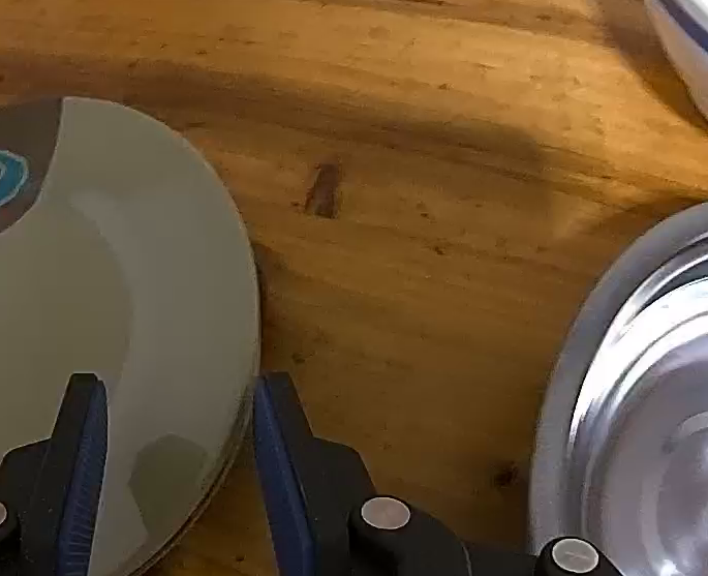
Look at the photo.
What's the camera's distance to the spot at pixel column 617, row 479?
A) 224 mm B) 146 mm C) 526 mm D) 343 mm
B) 146 mm
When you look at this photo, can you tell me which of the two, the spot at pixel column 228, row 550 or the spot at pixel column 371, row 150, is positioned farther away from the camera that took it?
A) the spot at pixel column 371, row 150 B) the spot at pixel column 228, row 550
A) the spot at pixel column 371, row 150
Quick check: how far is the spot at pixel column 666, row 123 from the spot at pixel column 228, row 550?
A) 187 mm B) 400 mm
A) 187 mm
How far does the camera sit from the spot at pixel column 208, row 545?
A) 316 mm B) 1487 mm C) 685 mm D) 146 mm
D) 146 mm
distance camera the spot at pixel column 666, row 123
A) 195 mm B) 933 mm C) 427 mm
A) 195 mm
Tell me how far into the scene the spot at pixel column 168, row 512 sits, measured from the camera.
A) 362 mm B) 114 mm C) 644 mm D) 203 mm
B) 114 mm
